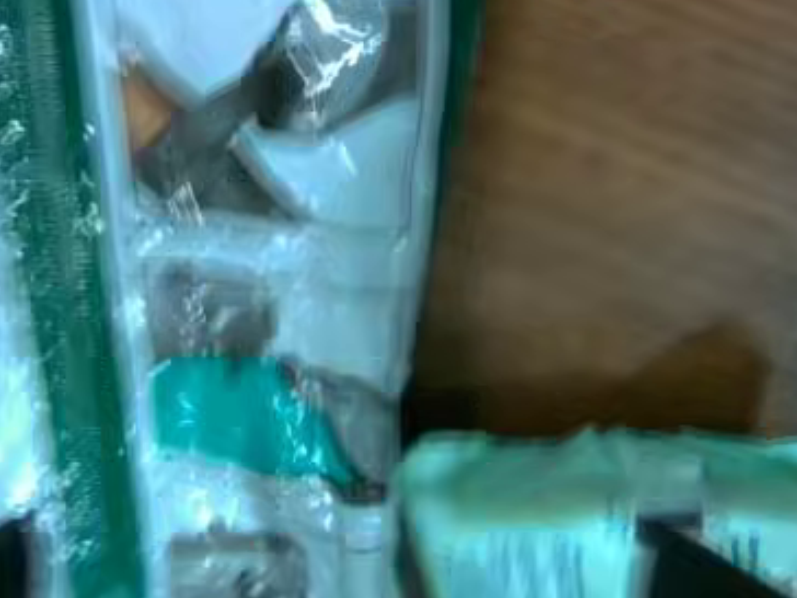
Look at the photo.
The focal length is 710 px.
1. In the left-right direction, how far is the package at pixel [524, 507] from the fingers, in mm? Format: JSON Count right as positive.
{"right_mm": 33}
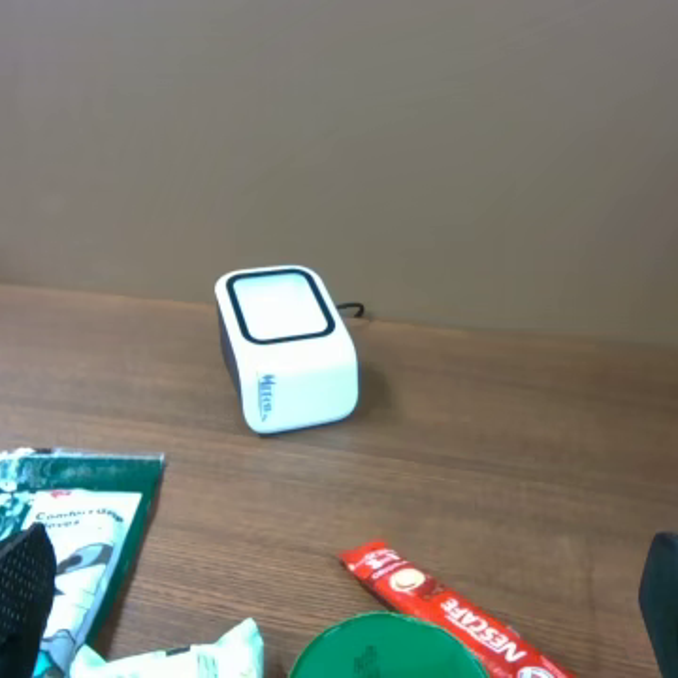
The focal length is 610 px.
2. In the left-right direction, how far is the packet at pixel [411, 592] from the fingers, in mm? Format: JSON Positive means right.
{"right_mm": 30}
